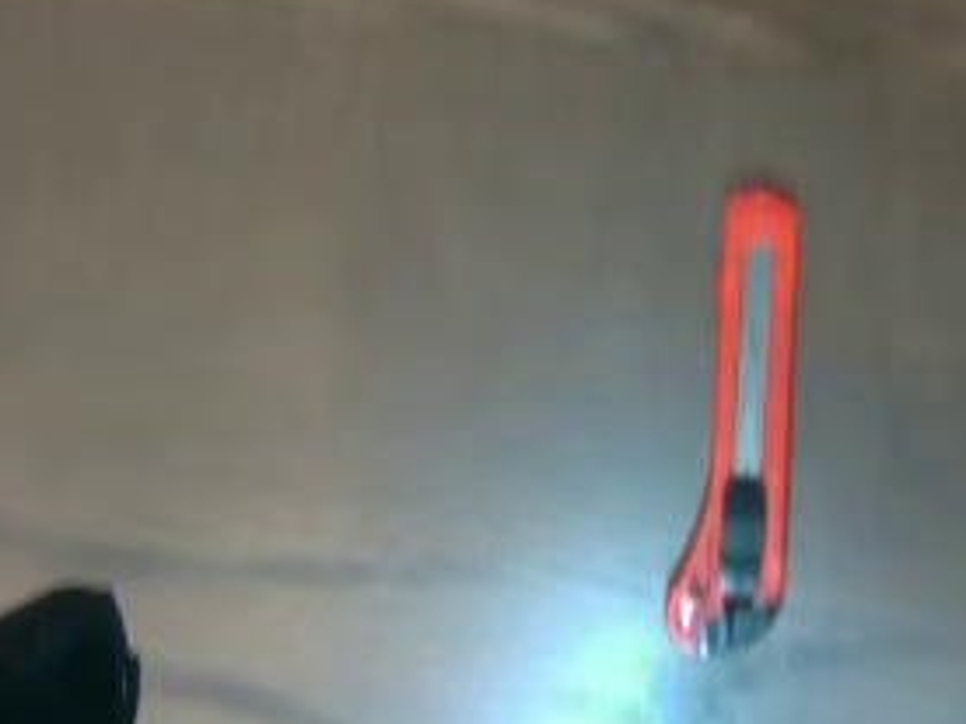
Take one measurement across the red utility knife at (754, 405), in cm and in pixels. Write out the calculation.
Physical span ≈ 15.0 cm
Edges: (717, 650), (787, 194)
Span in the image = √((787 − 717)² + (650 − 194)²) = 461 px
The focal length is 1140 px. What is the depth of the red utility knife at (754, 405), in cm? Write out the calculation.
Depth = focal length × physical span ÷ span in the image = 1140 × 15.0 ÷ 461 = 37.1 cm
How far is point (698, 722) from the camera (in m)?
0.371
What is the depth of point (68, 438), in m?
0.390
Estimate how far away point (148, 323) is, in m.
0.389
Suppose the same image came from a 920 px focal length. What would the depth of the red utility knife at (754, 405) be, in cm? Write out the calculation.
Depth = focal length × physical span ÷ span in the image = 920 × 15.0 ÷ 461 = 29.9 cm
